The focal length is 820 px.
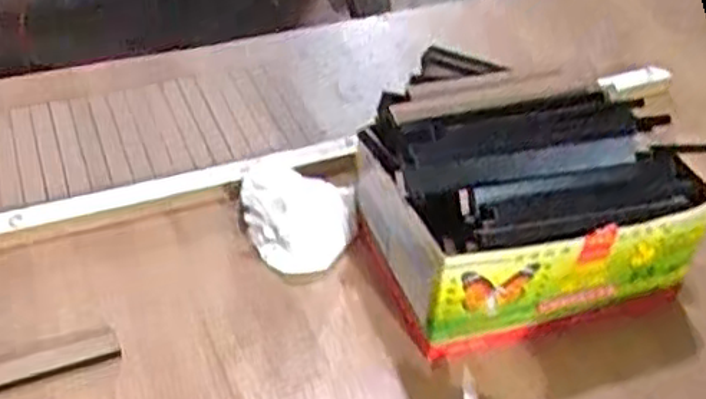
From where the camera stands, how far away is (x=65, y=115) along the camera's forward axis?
37.03 inches

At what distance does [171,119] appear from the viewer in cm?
98.9

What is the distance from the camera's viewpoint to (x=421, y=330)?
661mm

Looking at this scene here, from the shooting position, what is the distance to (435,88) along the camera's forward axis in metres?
0.720

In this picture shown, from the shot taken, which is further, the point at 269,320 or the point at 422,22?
the point at 422,22

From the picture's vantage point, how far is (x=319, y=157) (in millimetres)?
825

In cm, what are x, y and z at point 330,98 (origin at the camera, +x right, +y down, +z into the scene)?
(-2.8, -12.5, 101.9)

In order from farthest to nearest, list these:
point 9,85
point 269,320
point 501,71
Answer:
point 9,85 → point 501,71 → point 269,320

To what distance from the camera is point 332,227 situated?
764mm

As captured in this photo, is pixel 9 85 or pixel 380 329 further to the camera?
pixel 9 85

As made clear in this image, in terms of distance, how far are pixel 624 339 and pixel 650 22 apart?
61.0 centimetres

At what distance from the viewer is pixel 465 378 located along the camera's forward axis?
617 millimetres

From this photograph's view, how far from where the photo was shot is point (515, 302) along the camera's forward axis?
2.127ft

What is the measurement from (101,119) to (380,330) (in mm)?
460

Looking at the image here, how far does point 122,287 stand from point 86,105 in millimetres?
317

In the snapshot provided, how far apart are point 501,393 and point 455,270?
10.7 centimetres

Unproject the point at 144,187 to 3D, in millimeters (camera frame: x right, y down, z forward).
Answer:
(-198, -12, 778)

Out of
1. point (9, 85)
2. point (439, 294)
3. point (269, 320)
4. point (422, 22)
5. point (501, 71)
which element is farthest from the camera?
point (422, 22)

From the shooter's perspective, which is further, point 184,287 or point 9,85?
point 9,85

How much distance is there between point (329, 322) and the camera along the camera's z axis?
0.691 m

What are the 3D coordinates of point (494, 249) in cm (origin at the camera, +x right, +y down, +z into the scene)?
(10.5, 3.7, 61.3)

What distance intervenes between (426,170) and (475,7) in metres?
0.545

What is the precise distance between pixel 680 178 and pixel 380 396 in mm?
300
